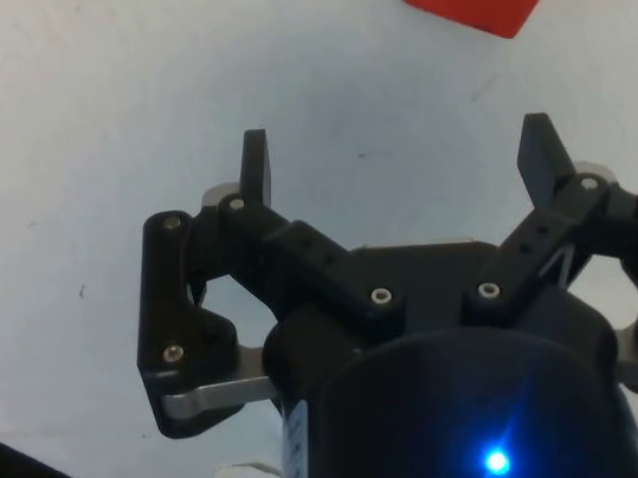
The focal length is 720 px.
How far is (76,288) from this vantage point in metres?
0.490

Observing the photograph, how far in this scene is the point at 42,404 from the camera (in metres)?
0.607

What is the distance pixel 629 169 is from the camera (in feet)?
1.343

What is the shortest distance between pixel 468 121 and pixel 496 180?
48 mm

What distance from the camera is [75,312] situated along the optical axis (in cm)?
51.1

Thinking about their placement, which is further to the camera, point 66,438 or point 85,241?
point 66,438

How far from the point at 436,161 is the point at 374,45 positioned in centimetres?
8.4

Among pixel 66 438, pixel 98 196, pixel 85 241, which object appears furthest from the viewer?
pixel 66 438

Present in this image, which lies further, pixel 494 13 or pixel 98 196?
pixel 98 196

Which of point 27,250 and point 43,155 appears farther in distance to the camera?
point 27,250

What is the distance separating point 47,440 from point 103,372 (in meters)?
0.141

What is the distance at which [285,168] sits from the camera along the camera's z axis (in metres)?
0.409

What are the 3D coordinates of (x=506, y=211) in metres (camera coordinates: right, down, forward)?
(0.112, -0.017, 0.434)

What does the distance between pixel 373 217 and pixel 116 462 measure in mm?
408

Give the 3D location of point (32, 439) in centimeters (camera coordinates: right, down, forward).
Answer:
(-26.0, 18.2, 65.6)

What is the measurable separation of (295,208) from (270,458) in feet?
1.118

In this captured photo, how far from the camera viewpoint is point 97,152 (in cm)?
40.0

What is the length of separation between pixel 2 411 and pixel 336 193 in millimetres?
382

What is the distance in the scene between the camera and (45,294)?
495mm

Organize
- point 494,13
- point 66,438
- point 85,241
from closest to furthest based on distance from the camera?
1. point 494,13
2. point 85,241
3. point 66,438

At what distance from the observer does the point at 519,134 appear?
0.391 m

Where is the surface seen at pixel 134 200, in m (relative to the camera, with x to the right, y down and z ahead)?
(-0.110, -0.023, 0.428)

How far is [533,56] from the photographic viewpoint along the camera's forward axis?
35.6 centimetres
